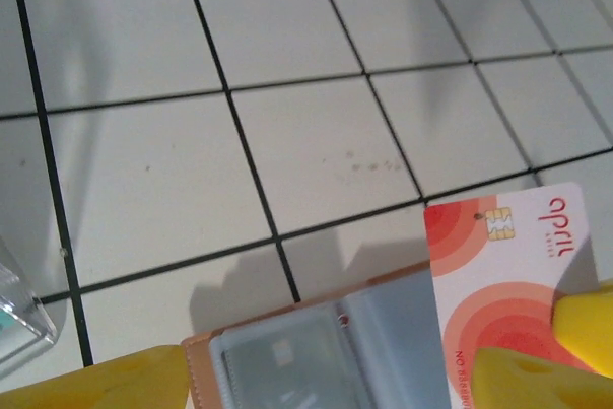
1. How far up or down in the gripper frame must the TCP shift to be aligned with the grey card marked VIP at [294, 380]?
Target offset 7.9 cm down.
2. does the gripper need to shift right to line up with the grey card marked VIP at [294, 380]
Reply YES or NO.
NO
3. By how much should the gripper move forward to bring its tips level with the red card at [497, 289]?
That'd be 4.9 cm.
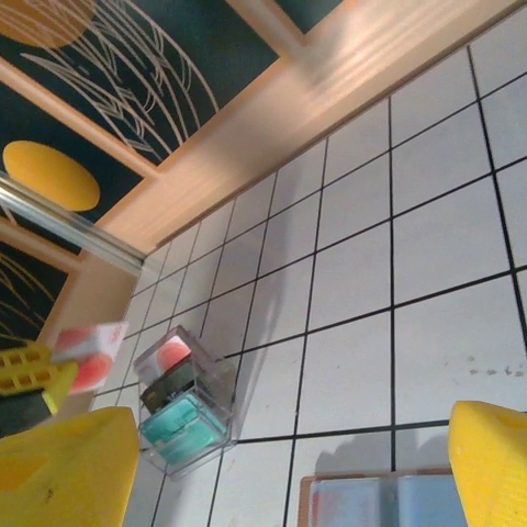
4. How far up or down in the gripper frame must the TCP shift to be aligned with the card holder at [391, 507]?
Target offset 19.1 cm down.
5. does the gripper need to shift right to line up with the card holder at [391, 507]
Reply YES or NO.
YES
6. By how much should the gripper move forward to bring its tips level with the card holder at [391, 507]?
That'd be 11.2 cm.
